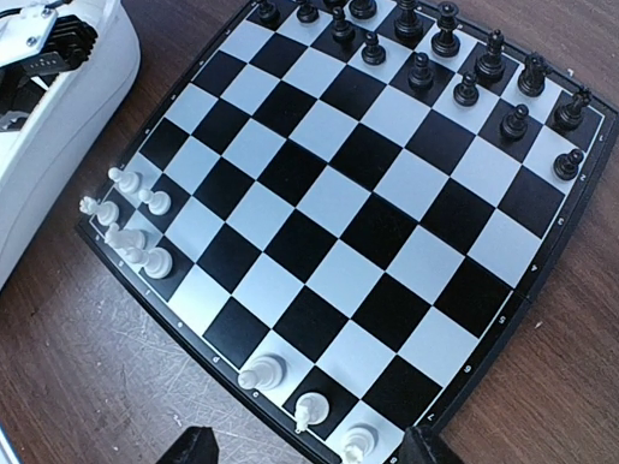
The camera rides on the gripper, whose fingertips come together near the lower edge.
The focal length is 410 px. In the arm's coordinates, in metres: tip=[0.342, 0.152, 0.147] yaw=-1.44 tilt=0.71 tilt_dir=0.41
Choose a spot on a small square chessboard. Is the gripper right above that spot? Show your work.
Small square chessboard: at (358, 232)
Where the gripper would land: (360, 391)
Gap right in the picture ≈ 0.002 m
Gap up in the picture ≈ 0.086 m
Picture right, in the arm's axes = (cos(yaw), sin(yaw)) = (cos(-1.44), sin(-1.44)) = (0.130, -0.991)
Picture up, in the arm's axes = (-sin(yaw), cos(yaw)) = (0.991, 0.130)
Move = gap right * picture right + gap up * picture up = 0.002 * (0.130, -0.991) + 0.086 * (0.991, 0.130) = (0.085, 0.009) m
Goal = tip + move = (0.342, 0.152) + (0.085, 0.009) = (0.427, 0.161) m
Distance to move = sqrt(0.085^2 + 0.009^2) = 0.085 m
Lined up (within 0.02 m)? 0.085 >= 0.02, so no
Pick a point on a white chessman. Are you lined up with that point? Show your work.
White chessman: at (107, 212)
Where the gripper would land: (360, 391)
Gap right in the picture ≈ -0.167 m
Gap up in the picture ≈ 0.112 m
Picture right, in the arm's axes = (cos(yaw), sin(yaw)) = (cos(-1.44), sin(-1.44)) = (0.130, -0.991)
Picture up, in the arm's axes = (-sin(yaw), cos(yaw)) = (0.991, 0.130)
Move = gap right * picture right + gap up * picture up = -0.167 * (0.130, -0.991) + 0.112 * (0.991, 0.130) = (0.089, 0.180) m
Goal = tip + move = (0.342, 0.152) + (0.089, 0.180) = (0.431, 0.332) m
Distance to move = sqrt(0.089^2 + 0.180^2) = 0.201 m
Lined up (within 0.02 m)? 0.201 >= 0.02, so no
